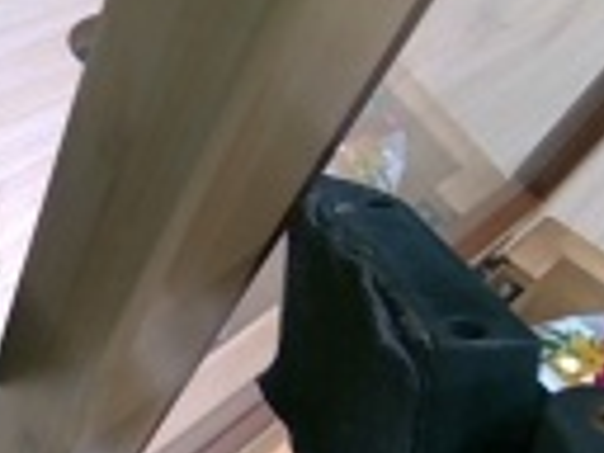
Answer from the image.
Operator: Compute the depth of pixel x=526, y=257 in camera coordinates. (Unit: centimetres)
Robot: 32.2 centimetres
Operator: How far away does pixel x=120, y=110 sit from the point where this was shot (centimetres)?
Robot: 7.8 centimetres
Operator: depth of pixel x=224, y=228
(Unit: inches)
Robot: 3.4 inches
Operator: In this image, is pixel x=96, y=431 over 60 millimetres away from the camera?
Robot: yes
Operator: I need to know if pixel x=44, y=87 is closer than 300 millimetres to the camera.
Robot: no
